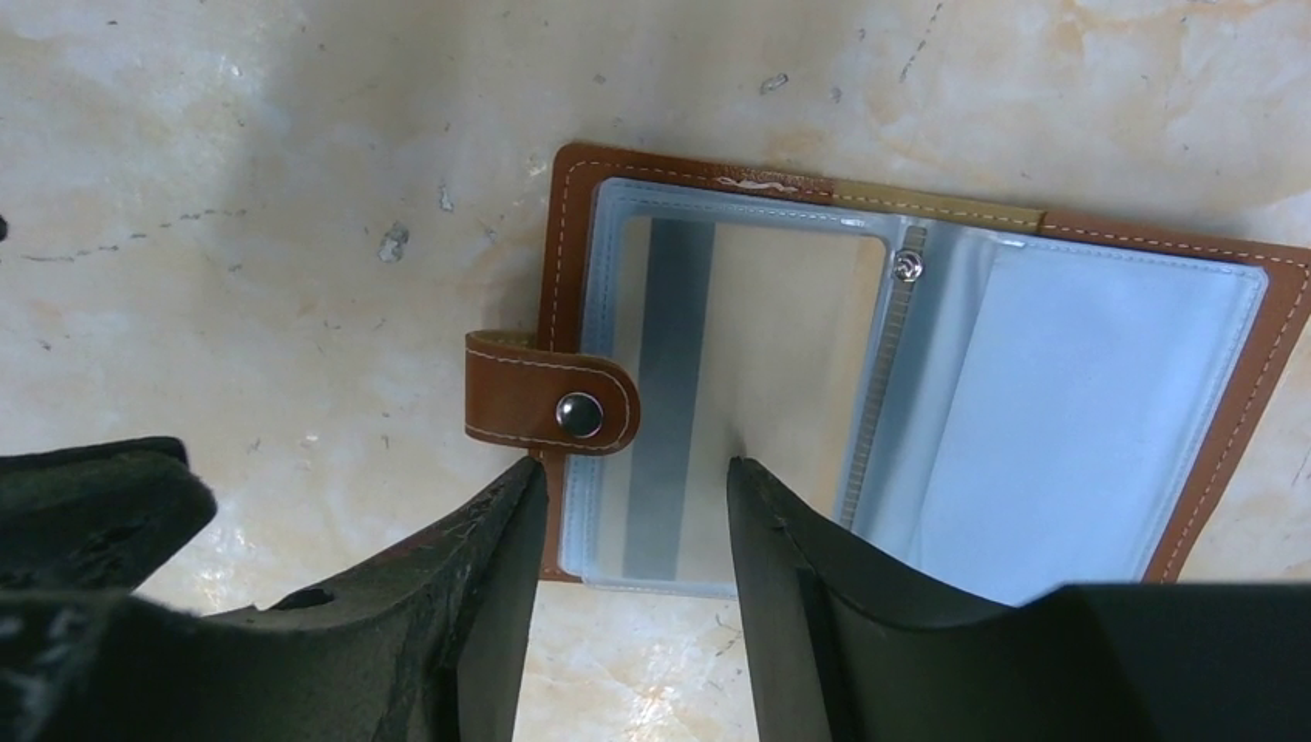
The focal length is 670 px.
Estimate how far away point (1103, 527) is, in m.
0.163
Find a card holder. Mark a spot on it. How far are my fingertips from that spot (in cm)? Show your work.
Where the fingertips would meet: pixel (638, 467), depth: about 14.9 cm
Card holder: pixel (1018, 444), depth: about 15.5 cm
Ahead = object depth - fingertip depth = 15.5 - 14.9 = 0.6 cm
Right of the fingertips: about 8.9 cm
Down from the fingertips: about -0.4 cm
Distance = sqrt(ahead^2 + right^2 + down^2) = sqrt(0.6^2 + 8.9^2 + (-0.4)^2) = 8.9 cm
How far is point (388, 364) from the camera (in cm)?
15.2
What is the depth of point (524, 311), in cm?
14.9
